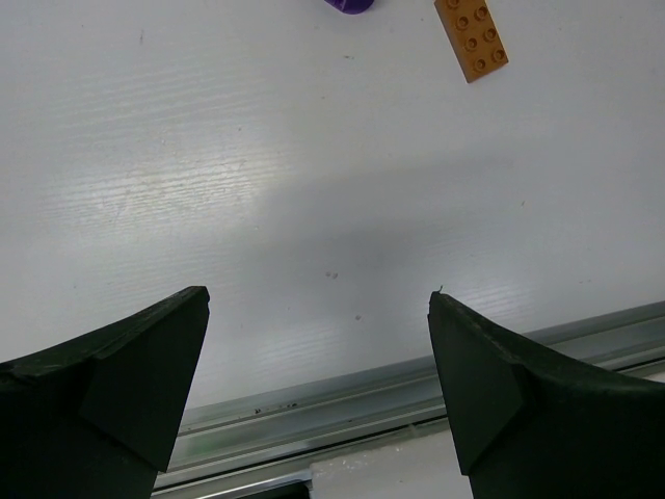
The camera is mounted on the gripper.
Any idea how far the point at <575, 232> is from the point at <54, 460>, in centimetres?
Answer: About 36.9 centimetres apart.
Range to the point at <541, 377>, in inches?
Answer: Around 2.8 inches.
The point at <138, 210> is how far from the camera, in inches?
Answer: The camera is 11.4 inches from the point at <138, 210>.
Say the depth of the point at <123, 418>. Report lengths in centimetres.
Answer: Close to 9.1 centimetres.
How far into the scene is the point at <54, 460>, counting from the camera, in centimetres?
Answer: Roughly 7.0 centimetres.
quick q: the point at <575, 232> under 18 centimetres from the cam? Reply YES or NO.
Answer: NO.
